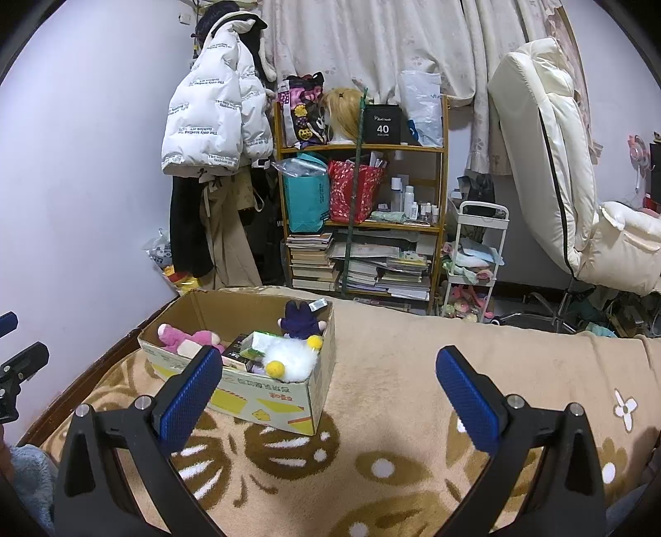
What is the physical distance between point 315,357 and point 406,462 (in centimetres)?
17.1

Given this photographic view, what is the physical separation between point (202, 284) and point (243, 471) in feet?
3.303

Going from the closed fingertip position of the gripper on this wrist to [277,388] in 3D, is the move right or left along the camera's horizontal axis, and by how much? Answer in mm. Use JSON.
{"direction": "left", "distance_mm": 52}

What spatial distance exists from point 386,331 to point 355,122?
81.9cm

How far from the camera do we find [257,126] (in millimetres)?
815

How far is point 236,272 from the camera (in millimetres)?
1151

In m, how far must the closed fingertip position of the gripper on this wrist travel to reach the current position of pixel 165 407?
0.087

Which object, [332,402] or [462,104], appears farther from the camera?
[462,104]

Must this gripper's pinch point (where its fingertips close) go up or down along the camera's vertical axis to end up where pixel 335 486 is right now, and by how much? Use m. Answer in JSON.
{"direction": "down", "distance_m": 0.194}

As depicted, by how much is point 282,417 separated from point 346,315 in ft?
0.886

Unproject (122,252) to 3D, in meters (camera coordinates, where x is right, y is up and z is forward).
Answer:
(-0.929, 0.098, 0.865)

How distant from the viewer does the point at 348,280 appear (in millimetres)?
1153

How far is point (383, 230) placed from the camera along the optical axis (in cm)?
105.9

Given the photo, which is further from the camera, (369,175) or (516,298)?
(516,298)

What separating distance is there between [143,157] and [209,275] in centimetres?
67.3

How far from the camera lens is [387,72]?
804 millimetres

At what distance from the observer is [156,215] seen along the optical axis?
100.2 centimetres

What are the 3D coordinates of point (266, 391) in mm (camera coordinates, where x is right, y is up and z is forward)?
(-63, -118, 231)

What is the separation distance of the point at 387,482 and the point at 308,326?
22.0 cm

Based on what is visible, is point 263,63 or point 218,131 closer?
point 218,131

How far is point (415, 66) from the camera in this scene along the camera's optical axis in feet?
2.455

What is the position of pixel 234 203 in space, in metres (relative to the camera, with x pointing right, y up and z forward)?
(-0.412, 0.308, 1.031)

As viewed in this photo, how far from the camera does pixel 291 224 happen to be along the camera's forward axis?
1.070 meters

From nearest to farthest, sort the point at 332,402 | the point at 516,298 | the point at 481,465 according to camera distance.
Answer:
1. the point at 481,465
2. the point at 332,402
3. the point at 516,298

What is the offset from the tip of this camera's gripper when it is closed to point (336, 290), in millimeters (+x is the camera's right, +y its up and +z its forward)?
(30, -40, 1046)

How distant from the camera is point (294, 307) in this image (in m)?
0.334

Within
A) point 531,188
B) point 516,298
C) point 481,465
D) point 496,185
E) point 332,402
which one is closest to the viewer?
point 481,465
